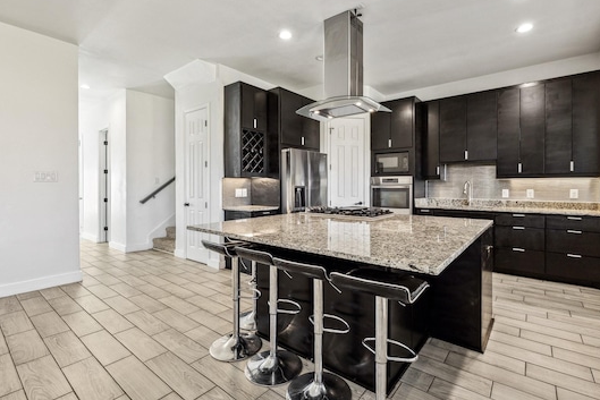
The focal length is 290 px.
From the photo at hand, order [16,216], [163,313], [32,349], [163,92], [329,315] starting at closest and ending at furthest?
[329,315], [32,349], [163,313], [16,216], [163,92]

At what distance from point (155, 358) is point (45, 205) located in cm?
263

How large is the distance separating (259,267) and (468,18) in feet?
10.3

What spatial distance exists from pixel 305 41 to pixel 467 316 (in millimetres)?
3211

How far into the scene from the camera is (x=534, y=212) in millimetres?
3470

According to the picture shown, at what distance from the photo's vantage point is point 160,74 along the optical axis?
4575mm

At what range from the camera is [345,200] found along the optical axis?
494 centimetres

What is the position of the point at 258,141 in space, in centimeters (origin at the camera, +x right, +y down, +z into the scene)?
(-60, -87, 434)

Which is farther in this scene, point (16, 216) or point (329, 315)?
point (16, 216)

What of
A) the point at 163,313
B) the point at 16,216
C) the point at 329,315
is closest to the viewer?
the point at 329,315

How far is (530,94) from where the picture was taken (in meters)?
3.67

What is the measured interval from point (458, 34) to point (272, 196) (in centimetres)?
317

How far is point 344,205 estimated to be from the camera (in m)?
4.91

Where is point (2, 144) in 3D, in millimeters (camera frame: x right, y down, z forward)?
(-3106, -593, 3267)

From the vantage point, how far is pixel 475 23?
2.89 metres

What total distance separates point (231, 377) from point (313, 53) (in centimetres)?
356

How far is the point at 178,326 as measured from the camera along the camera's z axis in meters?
2.51

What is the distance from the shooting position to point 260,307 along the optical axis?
233 cm

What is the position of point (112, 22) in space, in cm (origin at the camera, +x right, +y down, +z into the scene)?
(-195, -188, 315)

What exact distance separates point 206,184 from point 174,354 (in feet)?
8.54

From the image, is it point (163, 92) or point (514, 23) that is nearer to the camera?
point (514, 23)

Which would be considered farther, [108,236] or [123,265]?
[108,236]

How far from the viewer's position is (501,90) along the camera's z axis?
3894 mm
